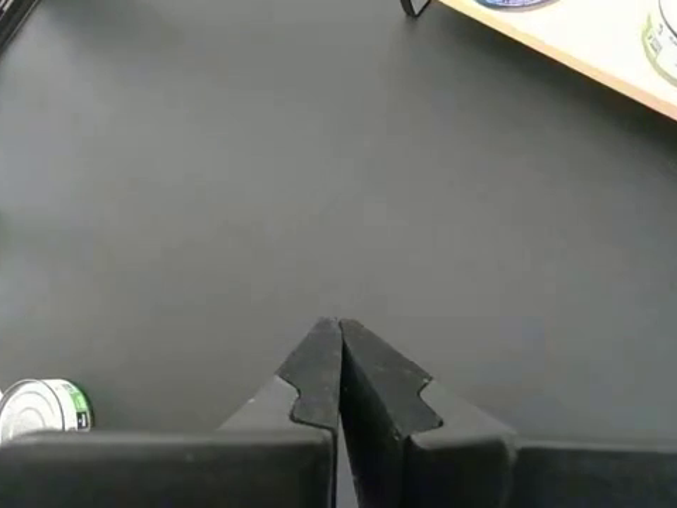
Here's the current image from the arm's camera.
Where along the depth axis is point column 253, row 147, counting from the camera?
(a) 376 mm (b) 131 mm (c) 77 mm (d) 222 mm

(a)

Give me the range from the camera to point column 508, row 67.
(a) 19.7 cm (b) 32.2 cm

(b)

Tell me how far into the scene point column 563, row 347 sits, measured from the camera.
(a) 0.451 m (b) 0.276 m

(b)

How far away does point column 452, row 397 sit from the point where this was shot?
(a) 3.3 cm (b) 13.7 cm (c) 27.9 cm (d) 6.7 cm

(d)

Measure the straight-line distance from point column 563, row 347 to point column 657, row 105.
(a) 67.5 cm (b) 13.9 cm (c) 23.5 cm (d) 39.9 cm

(b)

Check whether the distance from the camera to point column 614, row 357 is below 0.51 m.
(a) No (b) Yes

(b)

